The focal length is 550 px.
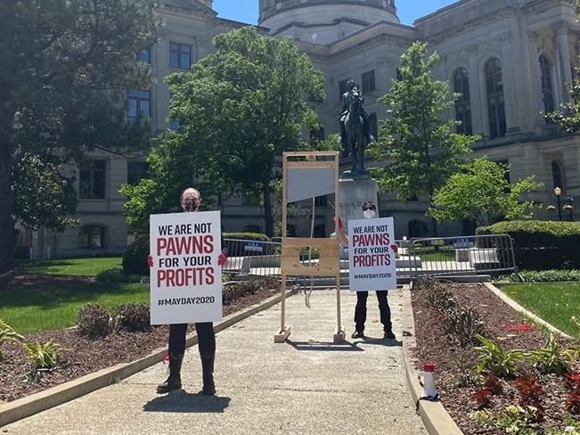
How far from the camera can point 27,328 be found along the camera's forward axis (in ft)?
32.2

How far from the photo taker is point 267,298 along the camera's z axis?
45.4 ft

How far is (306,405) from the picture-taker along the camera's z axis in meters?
5.60

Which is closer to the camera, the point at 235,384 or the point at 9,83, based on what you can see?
the point at 235,384

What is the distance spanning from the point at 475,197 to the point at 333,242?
71.9ft

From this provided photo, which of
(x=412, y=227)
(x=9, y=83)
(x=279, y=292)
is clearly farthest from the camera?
(x=412, y=227)

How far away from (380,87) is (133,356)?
51.4 m

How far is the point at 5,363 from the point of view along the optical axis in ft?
22.3

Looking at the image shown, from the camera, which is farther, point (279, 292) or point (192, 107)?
point (192, 107)

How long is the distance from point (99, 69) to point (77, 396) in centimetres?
1918

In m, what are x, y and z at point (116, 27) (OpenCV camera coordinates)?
(-6.88, -7.53, 22.03)

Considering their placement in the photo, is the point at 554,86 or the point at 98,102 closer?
the point at 98,102

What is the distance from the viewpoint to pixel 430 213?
32364 mm

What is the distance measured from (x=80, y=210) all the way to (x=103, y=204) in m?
1.91

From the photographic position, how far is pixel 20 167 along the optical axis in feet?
98.7

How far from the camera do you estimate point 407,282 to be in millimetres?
17391

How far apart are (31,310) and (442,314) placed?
9.27m

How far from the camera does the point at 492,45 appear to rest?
4949 centimetres

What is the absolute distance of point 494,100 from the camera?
164ft

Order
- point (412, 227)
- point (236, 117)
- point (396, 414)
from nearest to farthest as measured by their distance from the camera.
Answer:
1. point (396, 414)
2. point (236, 117)
3. point (412, 227)

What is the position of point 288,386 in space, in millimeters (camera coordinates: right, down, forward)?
(-20, 1928, 6325)

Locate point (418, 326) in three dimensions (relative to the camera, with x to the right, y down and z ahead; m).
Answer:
(2.16, 1.84, 9.31)

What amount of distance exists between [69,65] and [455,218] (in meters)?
20.8
